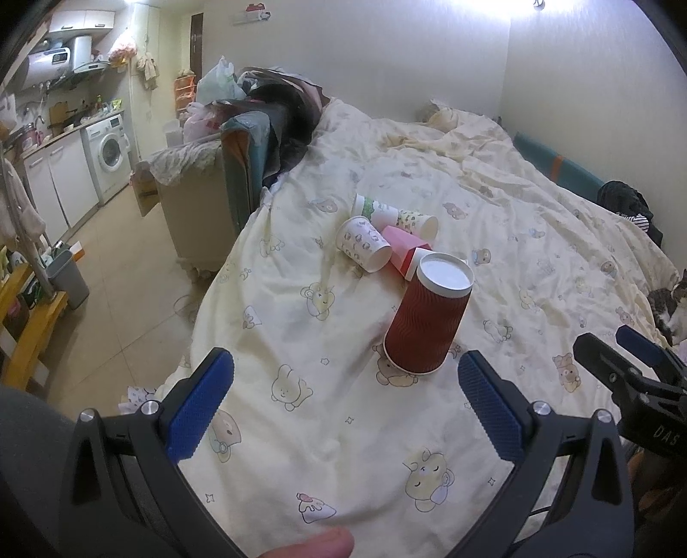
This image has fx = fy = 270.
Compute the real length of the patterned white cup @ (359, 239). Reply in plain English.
Taking its longest dimension, the patterned white cup @ (359, 239) measures about 91 millimetres.
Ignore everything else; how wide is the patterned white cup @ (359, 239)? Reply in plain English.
In reality, the patterned white cup @ (359, 239) is 58 millimetres wide.
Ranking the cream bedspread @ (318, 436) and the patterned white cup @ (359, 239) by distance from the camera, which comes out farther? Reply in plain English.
Between the cream bedspread and the patterned white cup @ (359, 239), the greater distance from the camera belongs to the patterned white cup.
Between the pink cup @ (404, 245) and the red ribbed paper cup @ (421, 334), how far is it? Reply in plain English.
The 3D distance between the red ribbed paper cup @ (421, 334) and the pink cup @ (404, 245) comes to 172 millimetres.
